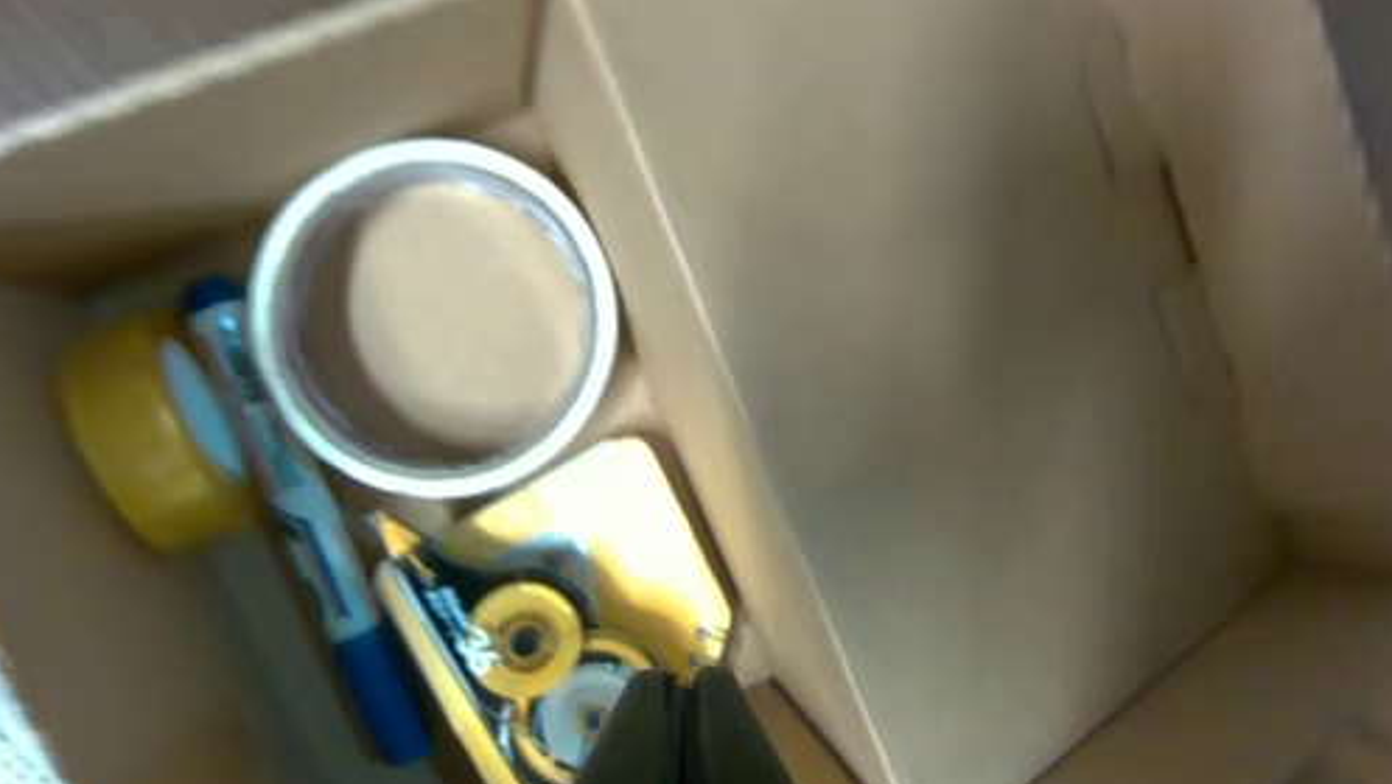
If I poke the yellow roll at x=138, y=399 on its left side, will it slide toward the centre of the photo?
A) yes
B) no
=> A
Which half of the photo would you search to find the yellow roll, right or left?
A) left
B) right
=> A
